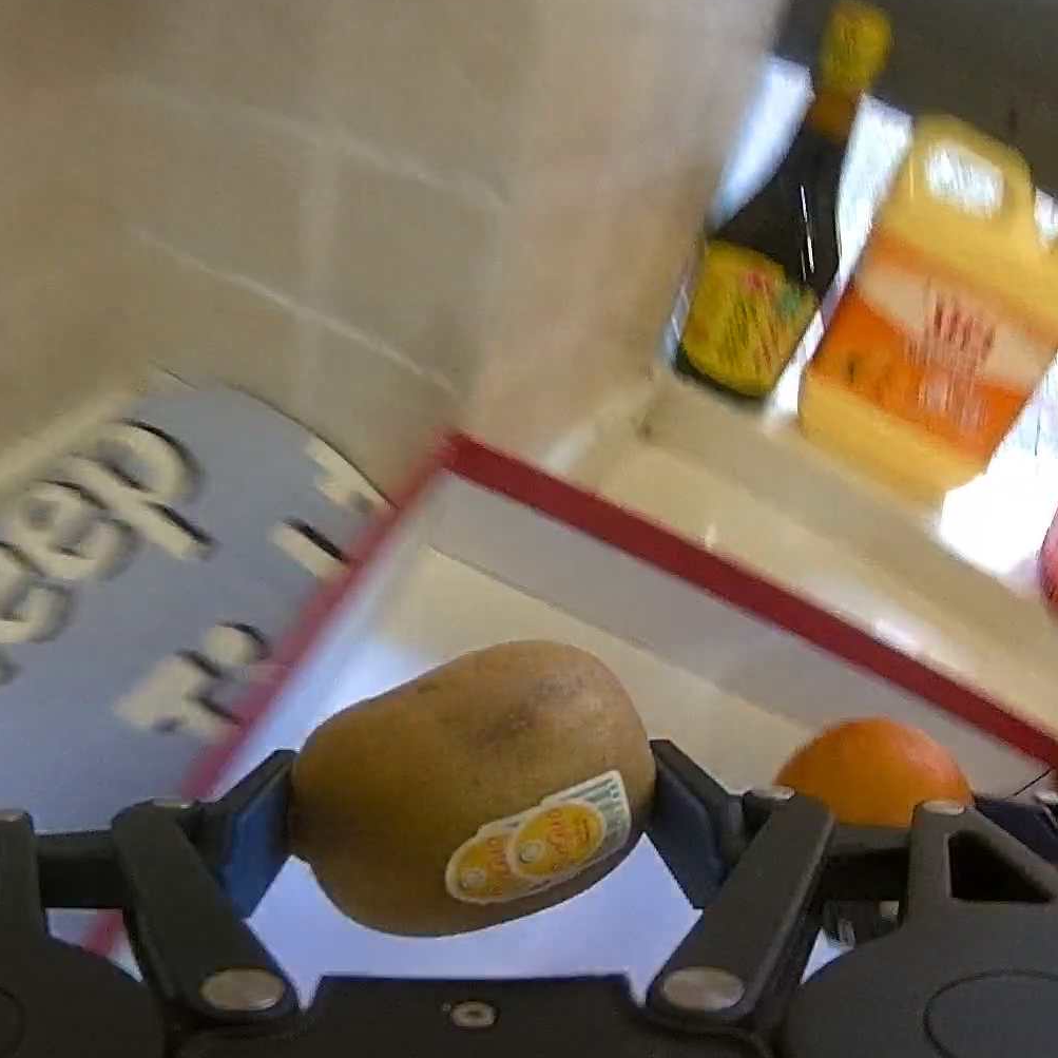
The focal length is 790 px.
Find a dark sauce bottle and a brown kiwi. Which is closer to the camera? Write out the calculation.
Dark sauce bottle: pixel (770, 257), depth: about 42.2 cm
Brown kiwi: pixel (469, 774), depth: about 11.5 cm
Depths: 11.5 < 42.2
Closer: brown kiwi
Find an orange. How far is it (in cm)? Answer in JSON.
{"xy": [876, 771], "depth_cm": 17.7}
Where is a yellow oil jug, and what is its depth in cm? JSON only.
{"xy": [955, 310], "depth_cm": 38.4}
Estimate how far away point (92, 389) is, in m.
0.358
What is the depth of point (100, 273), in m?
0.329
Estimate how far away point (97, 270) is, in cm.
32.7
